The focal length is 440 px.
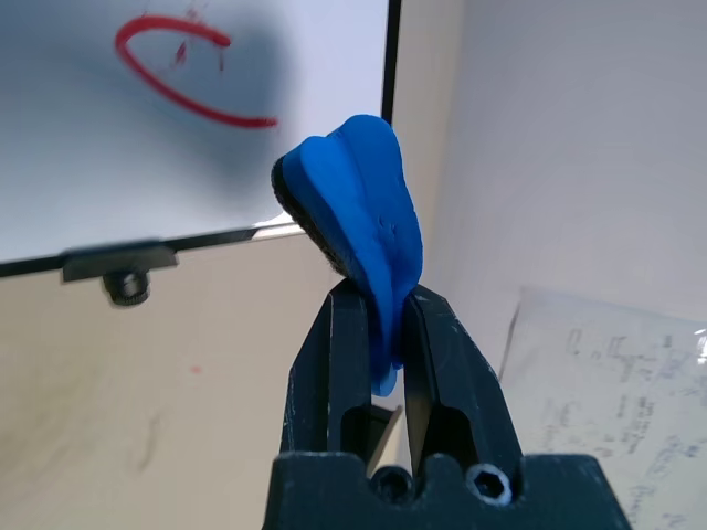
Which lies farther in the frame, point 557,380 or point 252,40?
point 557,380

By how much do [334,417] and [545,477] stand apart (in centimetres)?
3.5

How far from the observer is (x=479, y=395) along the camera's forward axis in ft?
0.277

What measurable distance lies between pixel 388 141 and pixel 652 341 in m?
0.886

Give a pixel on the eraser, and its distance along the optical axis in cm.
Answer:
[381,211], 11.0 cm

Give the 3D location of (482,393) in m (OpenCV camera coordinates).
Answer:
(0.026, 0.025, 0.085)

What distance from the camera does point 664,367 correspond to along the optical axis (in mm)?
780

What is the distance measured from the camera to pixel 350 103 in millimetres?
173

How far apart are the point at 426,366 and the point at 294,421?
0.030m

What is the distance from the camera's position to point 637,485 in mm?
818

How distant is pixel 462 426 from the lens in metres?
0.081

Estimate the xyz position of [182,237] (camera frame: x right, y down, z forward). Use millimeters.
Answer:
(-60, -10, 159)

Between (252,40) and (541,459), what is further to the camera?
(252,40)

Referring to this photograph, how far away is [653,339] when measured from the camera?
0.784 meters

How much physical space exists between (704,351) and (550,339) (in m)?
0.246

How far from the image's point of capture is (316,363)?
0.306 ft

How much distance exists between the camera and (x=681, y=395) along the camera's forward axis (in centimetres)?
77.3

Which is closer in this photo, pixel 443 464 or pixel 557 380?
pixel 443 464
